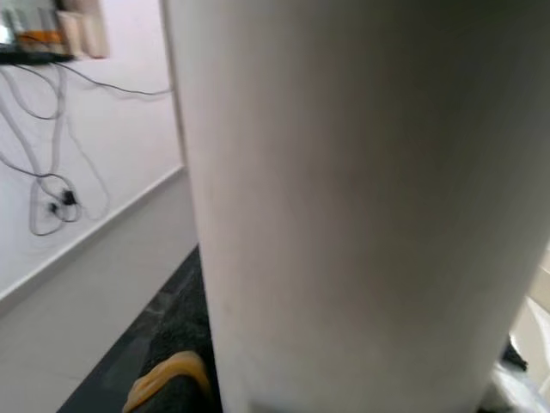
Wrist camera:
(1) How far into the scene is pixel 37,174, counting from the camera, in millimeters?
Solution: 1165
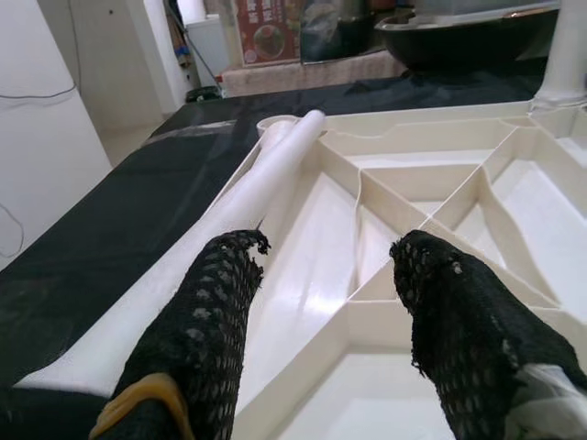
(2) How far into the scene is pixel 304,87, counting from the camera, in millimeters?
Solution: 999
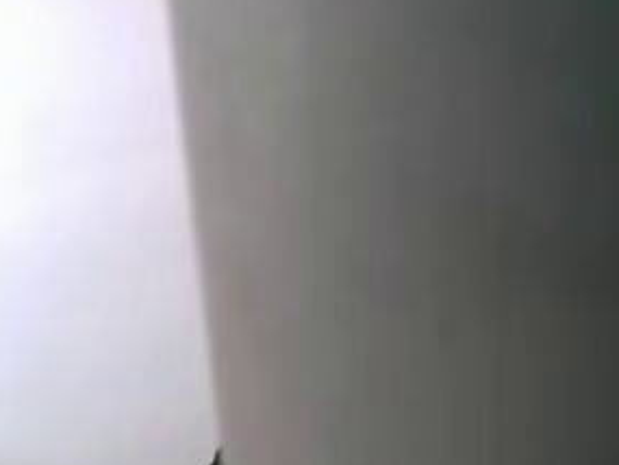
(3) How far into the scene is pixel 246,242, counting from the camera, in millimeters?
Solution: 60
